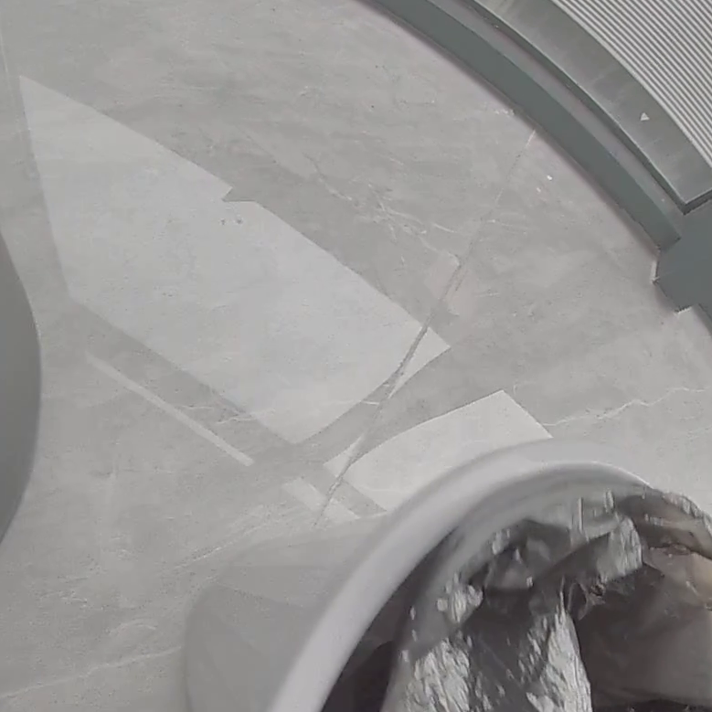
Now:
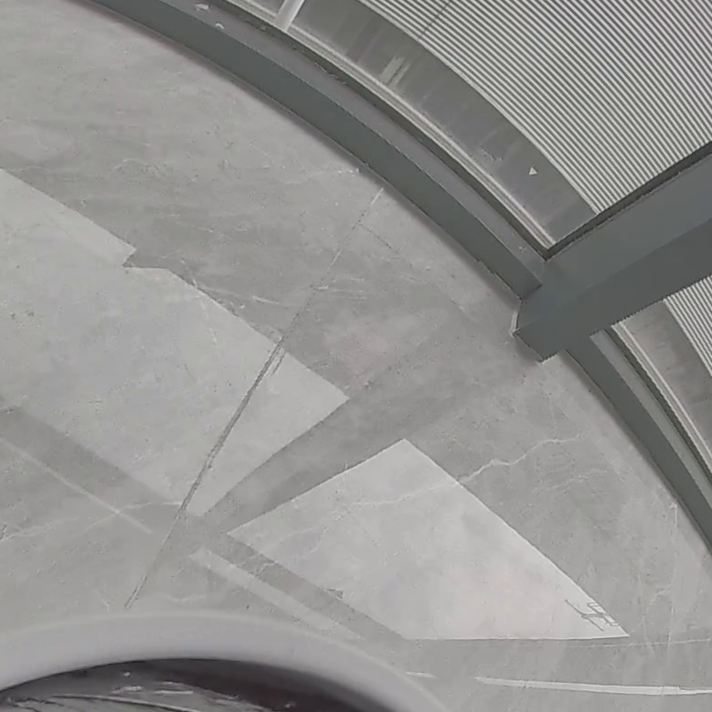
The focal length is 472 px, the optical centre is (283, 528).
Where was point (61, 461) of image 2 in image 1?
[275, 355]
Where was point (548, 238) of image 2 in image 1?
[684, 193]
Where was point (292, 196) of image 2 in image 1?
[458, 131]
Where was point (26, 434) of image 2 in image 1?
[243, 328]
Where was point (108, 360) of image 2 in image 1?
[312, 268]
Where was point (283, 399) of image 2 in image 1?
[462, 320]
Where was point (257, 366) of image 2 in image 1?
[440, 287]
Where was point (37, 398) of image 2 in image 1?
[251, 296]
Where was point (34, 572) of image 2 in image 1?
[250, 453]
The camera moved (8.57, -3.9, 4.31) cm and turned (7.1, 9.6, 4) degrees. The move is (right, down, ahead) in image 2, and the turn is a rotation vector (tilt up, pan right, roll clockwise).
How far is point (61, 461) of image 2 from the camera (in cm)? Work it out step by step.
In image 1: (275, 355)
Lens distortion: too large to triangulate
Depth by eye ~ 32.0 cm
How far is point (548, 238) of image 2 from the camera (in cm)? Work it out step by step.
In image 1: (684, 193)
Lens distortion: too large to triangulate
Depth by eye ~ 59.3 cm
